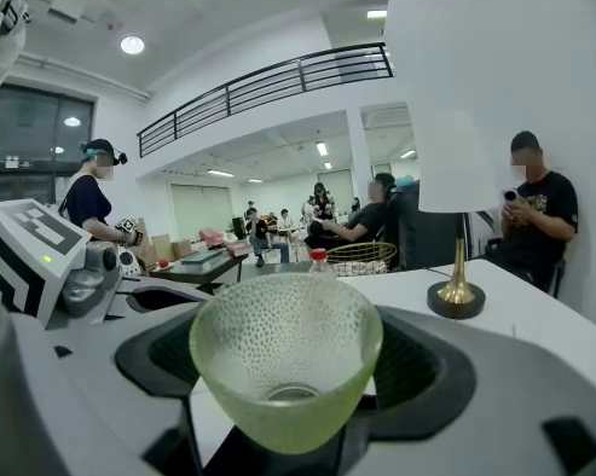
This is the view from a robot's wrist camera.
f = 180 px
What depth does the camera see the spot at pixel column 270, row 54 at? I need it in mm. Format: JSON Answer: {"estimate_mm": 2538}
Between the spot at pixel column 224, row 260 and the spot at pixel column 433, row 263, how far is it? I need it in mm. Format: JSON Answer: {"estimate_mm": 1504}
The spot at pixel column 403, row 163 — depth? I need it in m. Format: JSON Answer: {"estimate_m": 6.256}
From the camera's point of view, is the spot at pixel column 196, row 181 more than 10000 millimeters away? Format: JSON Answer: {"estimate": false}
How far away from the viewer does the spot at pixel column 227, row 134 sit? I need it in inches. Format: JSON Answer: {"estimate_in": 114.4}
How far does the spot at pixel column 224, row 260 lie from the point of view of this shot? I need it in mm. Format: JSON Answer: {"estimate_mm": 1353}
